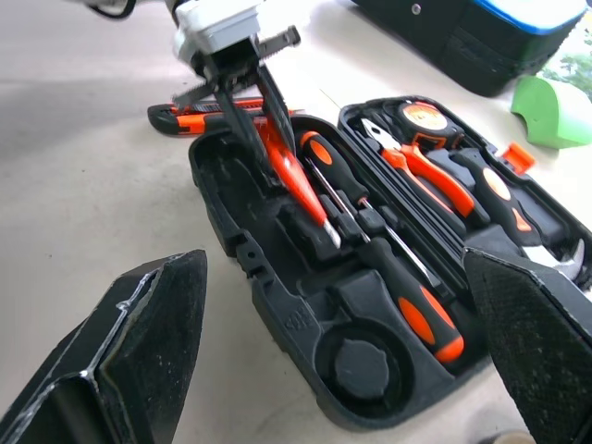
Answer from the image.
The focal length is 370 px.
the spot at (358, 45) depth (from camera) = 51.3 centimeters
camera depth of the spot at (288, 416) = 20.5 centimeters
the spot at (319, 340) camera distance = 21.0 centimeters
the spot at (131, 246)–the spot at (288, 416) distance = 15.1 centimeters
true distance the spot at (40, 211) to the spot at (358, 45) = 44.8 centimeters
